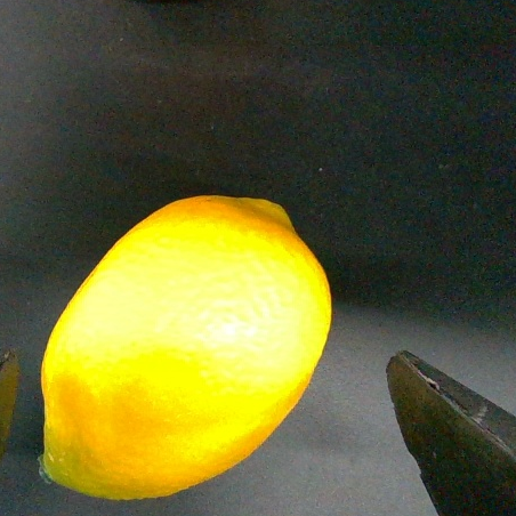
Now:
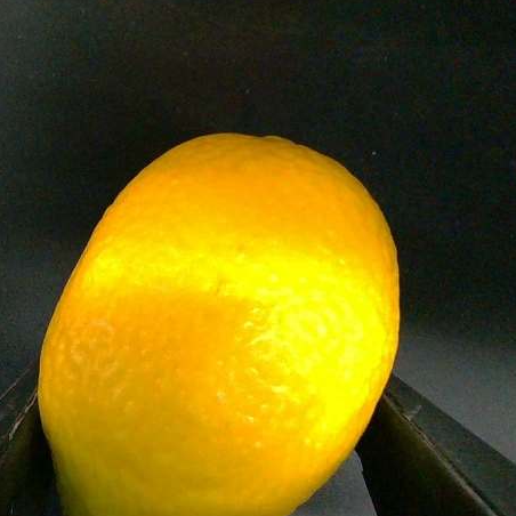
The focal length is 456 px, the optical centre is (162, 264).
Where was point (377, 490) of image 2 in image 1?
on the gripper
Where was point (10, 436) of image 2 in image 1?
on the gripper
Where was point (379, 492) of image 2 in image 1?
on the gripper
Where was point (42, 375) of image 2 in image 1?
on the gripper
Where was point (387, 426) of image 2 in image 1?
on the gripper
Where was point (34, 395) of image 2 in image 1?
on the gripper
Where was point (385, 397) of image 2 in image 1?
on the gripper
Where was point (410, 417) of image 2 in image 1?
on the gripper
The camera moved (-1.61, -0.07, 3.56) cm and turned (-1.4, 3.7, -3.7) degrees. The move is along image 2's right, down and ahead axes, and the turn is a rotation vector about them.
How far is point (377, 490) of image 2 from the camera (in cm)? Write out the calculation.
Same point in image 1: it moves with the camera, so can't triangulate
Estimated depth ≈ 8.4 cm
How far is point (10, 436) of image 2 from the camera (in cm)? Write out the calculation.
Same point in image 1: it moves with the camera, so can't triangulate
Estimated depth ≈ 6.9 cm
